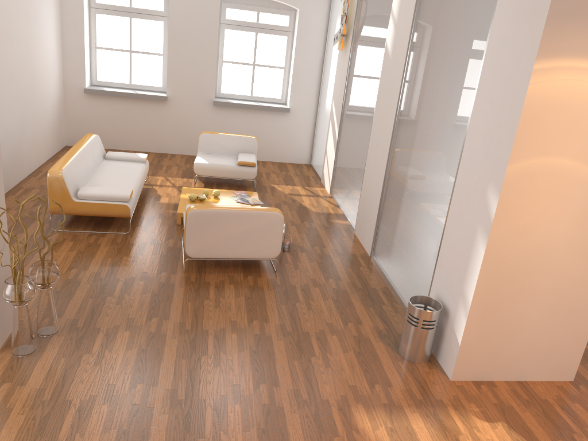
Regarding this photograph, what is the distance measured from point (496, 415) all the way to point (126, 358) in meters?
2.54

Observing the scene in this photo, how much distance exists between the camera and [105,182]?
19.5 feet

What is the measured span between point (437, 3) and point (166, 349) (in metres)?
3.59

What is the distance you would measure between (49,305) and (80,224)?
2.17 meters

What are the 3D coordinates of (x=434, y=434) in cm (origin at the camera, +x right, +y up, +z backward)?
(88, -133, -317)

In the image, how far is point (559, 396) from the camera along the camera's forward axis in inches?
145

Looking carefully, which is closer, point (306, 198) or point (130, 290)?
point (130, 290)

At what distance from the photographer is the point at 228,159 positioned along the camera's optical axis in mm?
7653

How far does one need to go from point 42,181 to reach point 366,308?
15.7 feet

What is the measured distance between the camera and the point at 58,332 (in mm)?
3722

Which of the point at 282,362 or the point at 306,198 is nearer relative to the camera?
the point at 282,362

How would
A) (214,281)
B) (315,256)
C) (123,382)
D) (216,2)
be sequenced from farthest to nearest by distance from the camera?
1. (216,2)
2. (315,256)
3. (214,281)
4. (123,382)

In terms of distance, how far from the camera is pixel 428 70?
14.7ft

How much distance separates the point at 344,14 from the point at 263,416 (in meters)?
5.64

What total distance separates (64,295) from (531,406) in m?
3.66

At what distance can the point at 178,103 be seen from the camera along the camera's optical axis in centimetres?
873

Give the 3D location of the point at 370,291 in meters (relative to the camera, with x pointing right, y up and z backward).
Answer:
(0.74, -0.68, -4.90)

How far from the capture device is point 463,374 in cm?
370

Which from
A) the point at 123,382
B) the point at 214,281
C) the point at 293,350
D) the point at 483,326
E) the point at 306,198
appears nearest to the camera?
the point at 123,382

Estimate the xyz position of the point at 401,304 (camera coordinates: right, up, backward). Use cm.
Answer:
(99, -78, -472)

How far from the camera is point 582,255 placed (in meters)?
3.48

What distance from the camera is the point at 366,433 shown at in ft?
10.2

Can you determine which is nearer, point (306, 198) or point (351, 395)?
point (351, 395)
